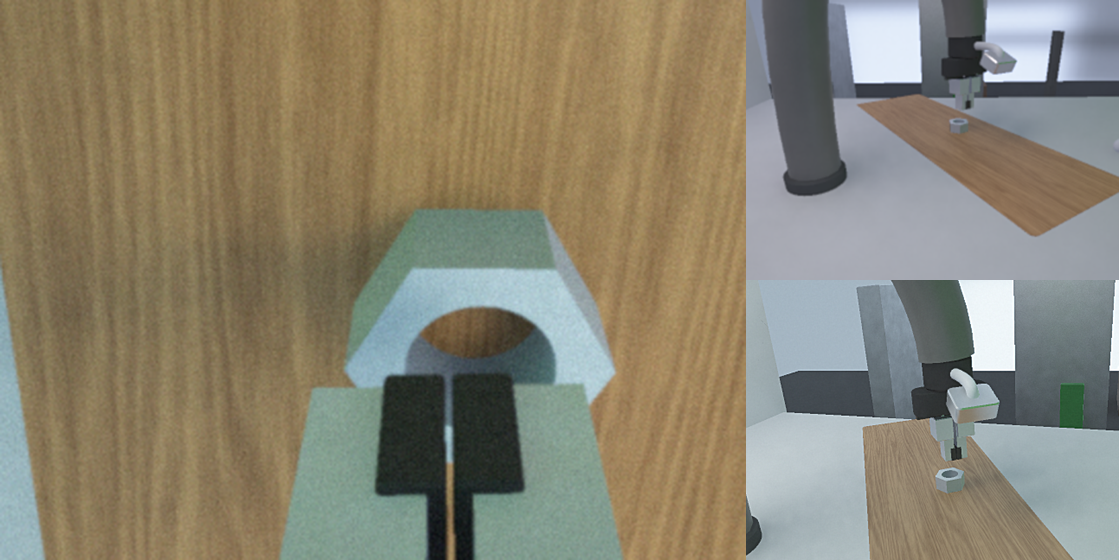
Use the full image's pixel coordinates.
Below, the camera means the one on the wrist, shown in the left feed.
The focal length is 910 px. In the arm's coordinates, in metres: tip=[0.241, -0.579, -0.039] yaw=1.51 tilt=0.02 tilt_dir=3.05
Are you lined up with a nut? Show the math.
Nut: pixel (470, 274)
Going straight down, the gripper lands at: (447, 310)
Gap right in the image ≈ 0.005 m
Gap up in the image ≈ 0.006 m
Image right, in the arm's axes = (cos(yaw), sin(yaw)) = (cos(1.51), sin(1.51)) = (0.061, 0.998)
Image up, in the arm's axes = (-sin(yaw), cos(yaw)) = (-0.998, 0.061)
Move = gap right × image right + gap up × image up = 0.005 × (0.061, 0.998) + 0.006 × (-0.998, 0.061) = (-0.006, 0.005) m
Goal = tip + move = (0.241, -0.579) + (-0.006, 0.005) = (0.235, -0.574) m
Distance to move = √((-0.006)² + 0.005²) = 0.008 m
Lined up (within 0.02 m)? 0.008 < 0.02, so yes
